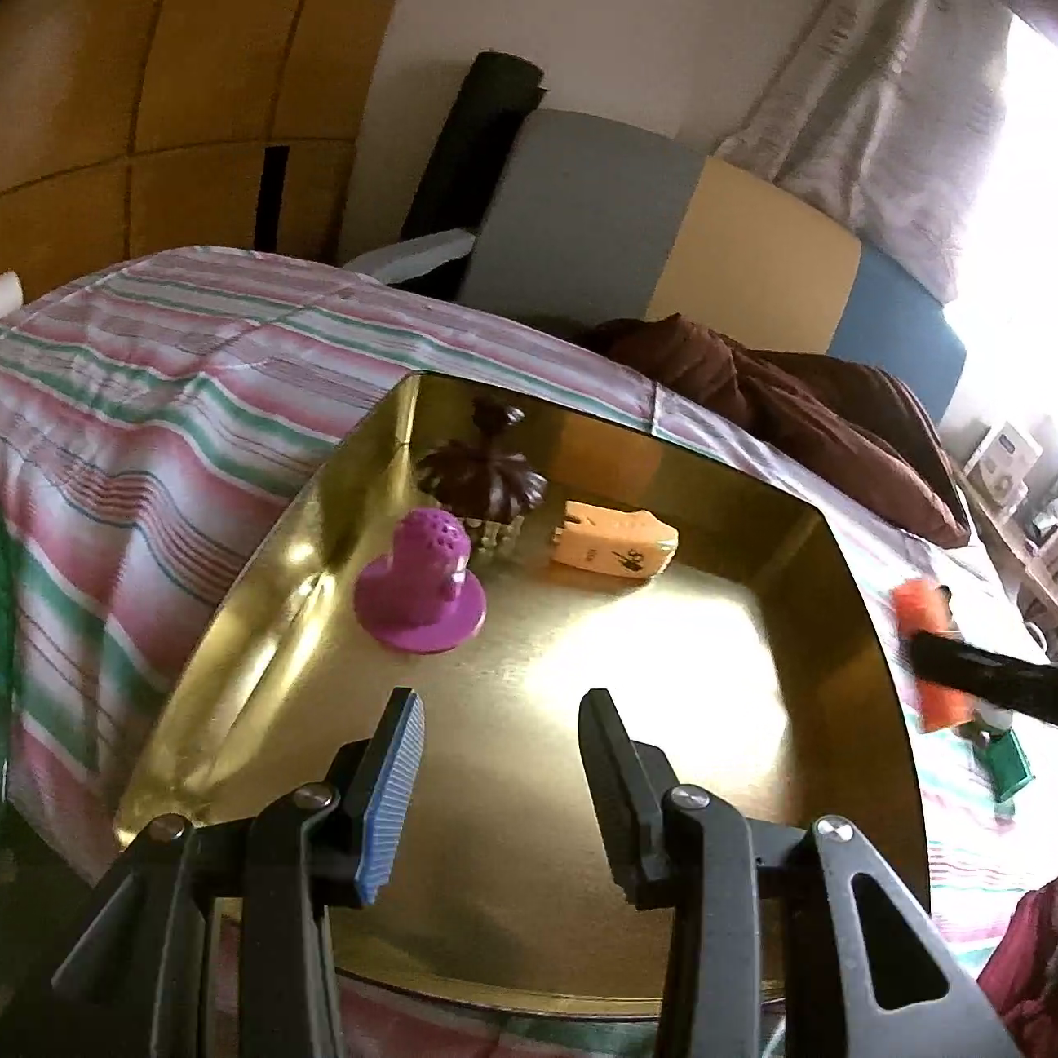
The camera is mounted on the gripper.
Question: Set the gripper width for the orange-yellow block: how wide is it in centimetres? A rough figure will do.
Answer: 4 cm

Question: The orange-yellow block is how far from the camera in centimetres? A rough figure will do.
Answer: 24 cm

Question: How far does the gold tray lie from the point of view of this shot in centimetres? A rough figure will do.
Answer: 26 cm

Question: When you look at this picture and think about how far things are from the camera, which would you say is nearer, the brown cloth or the grey-yellow-blue headboard?
Answer: The brown cloth

Question: I'm wondering how far the orange-yellow block at pixel [613, 542] is from the gold tray at pixel [821, 569]. I need it in centimetres. A rough figure will do.
Answer: 14 cm

